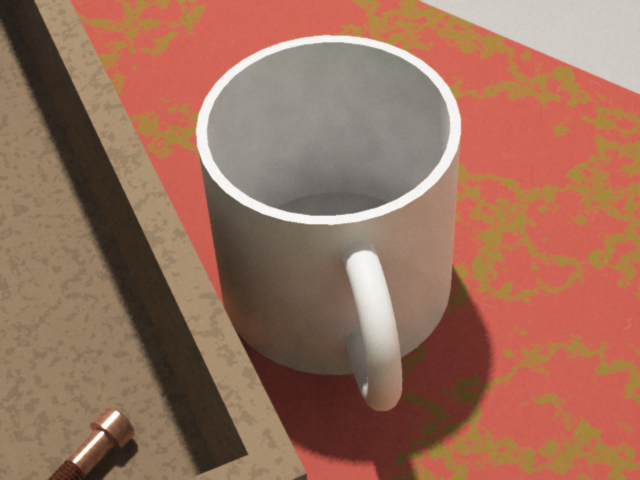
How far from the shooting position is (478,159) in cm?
47.5

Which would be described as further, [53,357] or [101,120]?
[53,357]

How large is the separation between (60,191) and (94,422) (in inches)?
4.31

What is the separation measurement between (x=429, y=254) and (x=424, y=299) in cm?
2.1

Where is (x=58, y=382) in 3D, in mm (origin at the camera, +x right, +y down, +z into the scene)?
(-85, 46, 415)

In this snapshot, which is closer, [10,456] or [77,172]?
[10,456]

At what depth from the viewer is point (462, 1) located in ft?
5.653

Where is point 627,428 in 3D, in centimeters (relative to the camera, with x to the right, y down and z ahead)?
(9.6, 5.9, 39.9)

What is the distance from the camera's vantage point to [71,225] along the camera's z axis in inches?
18.02

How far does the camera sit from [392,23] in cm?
52.5

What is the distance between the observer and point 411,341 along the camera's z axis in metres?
0.417

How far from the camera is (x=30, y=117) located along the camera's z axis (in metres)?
0.494

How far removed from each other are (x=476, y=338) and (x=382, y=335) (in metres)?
0.080

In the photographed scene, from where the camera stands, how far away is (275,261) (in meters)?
0.377

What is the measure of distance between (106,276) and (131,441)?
6.7cm

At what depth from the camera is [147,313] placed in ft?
1.416

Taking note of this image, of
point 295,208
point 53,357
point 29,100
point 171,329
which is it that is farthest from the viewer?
point 29,100

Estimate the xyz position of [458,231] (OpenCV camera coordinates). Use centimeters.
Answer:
(4.9, -0.3, 45.3)

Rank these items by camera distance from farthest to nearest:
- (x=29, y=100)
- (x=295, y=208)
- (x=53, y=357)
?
(x=29, y=100)
(x=295, y=208)
(x=53, y=357)

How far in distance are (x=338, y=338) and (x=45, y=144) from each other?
15.3 centimetres

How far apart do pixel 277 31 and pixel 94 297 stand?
0.149 m

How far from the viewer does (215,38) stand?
523mm

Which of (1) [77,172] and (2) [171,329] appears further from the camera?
(1) [77,172]
